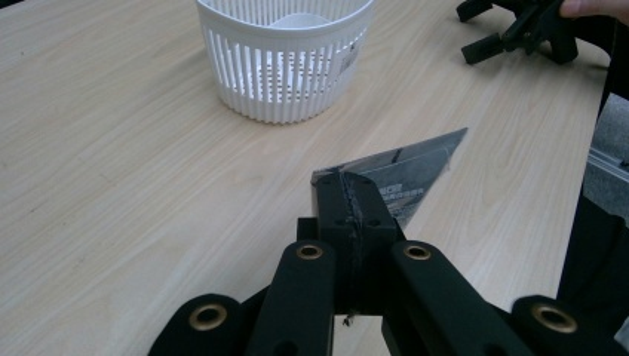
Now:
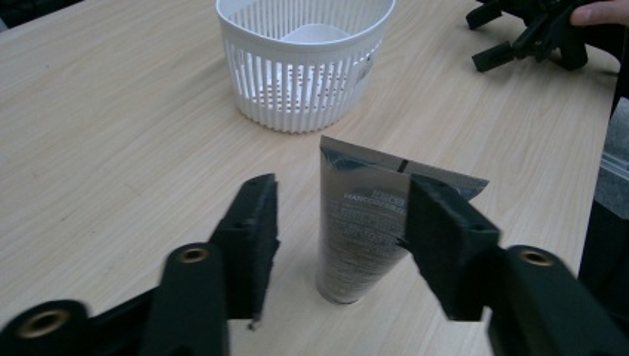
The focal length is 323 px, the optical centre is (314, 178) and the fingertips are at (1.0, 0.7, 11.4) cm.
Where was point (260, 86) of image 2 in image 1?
[240, 75]
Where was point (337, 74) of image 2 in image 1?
[319, 63]
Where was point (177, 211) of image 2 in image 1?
[153, 202]
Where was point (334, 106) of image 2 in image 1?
[318, 96]
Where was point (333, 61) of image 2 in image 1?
[314, 48]
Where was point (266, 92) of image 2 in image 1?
[247, 82]
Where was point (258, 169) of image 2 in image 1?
[239, 160]
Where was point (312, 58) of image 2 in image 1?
[291, 44]
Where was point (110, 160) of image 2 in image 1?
[85, 150]
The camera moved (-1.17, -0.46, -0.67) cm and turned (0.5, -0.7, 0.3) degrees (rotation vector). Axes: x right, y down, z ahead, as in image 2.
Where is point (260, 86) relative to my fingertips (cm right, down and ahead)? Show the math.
In image 1: (240, 75)
Lens distortion: small
Without the rotation = (240, 75) rotated by (-0.5, 0.7, -0.3) degrees = (244, 79)
Disparity in x = 244 - 260 = -16 px
Pixels from centre = 244 - 314 = -70 px
Depth = (focal length * move right - pixels from centre * move ahead) / disparity = (323 * (-1.17) - (-70) * (-0.67)) / (-16) = (-377.91 - 46.9) / (-16) = -424.81 / (-16) = 26.6 cm
Right of the camera = (x - centre x) * depth / focal length = (260 - 314) * 26.6 / 323 = -4.4 cm
Down from the camera = (y - centre y) * depth / focal length = (86 - 178) * 26.6 / 323 = -7.6 cm
Offset = (right, down, depth) - fingertips = (-4.4, -7.6, 26.6) - (1.0, 0.7, 11.4) = (-5.4, -8.3, 15.2) cm
Between the fingers? no
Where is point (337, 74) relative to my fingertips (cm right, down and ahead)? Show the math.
In image 1: (319, 63)
Lens distortion: small
Without the rotation = (319, 63) rotated by (-0.5, 0.7, -0.3) degrees = (322, 66)
Disparity in x = 322 - 337 = -15 px
Pixels from centre = 322 - 314 = 8 px
Depth = (focal length * move right - pixels from centre * move ahead) / disparity = (323 * (-1.17) - 8 * (-0.67)) / (-15) = (-377.91 - (-5.36)) / (-15) = -372.55 / (-15) = 24.8 cm
Right of the camera = (x - centre x) * depth / focal length = (337 - 314) * 24.8 / 323 = 1.8 cm
Down from the camera = (y - centre y) * depth / focal length = (74 - 178) * 24.8 / 323 = -8.0 cm
Offset = (right, down, depth) - fingertips = (1.8, -8.0, 24.8) - (1.0, 0.7, 11.4) = (0.8, -8.7, 13.4) cm
Between the fingers? no
